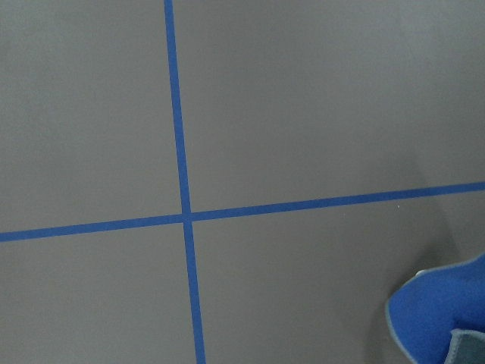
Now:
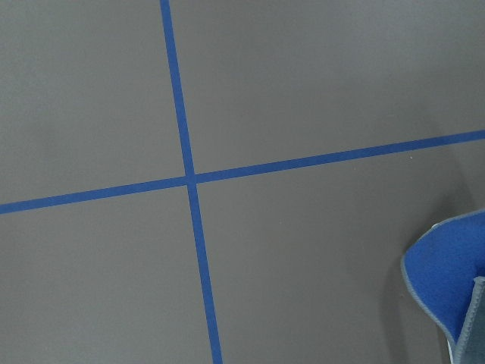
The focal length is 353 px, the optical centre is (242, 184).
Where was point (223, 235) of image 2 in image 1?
[215, 273]
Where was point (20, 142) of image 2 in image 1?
[27, 175]
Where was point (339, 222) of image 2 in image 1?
[327, 265]
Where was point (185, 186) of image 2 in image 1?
[181, 224]
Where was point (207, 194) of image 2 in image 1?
[201, 232]
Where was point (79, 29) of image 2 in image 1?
[91, 70]
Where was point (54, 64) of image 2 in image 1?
[64, 102]
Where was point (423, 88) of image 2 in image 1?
[412, 140]
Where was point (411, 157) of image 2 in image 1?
[398, 206]
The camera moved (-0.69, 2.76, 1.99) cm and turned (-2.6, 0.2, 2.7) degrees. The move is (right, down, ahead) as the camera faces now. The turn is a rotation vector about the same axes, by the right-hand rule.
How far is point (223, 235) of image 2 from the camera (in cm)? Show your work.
Match in image 1: (215, 273)
Lens distortion: small
Without the rotation = (215, 273) rotated by (2.6, -0.2, -2.7) degrees = (218, 257)
Disparity in y = 257 − 235 = 22 px
Pixels from centre = 257 − 184 = 73 px
Depth = (focal length × move down − pixels from centre × move ahead) / disparity = (353 × 2.76 − 73 × 1.99) / 22 = (974.28 − 145.27) / 22 = 829.01 / 22 = 37.7 cm
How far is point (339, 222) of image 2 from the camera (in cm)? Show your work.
Match in image 1: (327, 265)
Lens distortion: small
Without the rotation = (327, 265) rotated by (2.6, -0.2, -2.7) degrees = (328, 244)
Disparity in y = 244 − 222 = 22 px
Pixels from centre = 244 − 184 = 60 px
Depth = (focal length × move down − pixels from centre × move ahead) / disparity = (353 × 2.76 − 60 × 1.99) / 22 = (974.28 − 119.4) / 22 = 854.88 / 22 = 38.9 cm
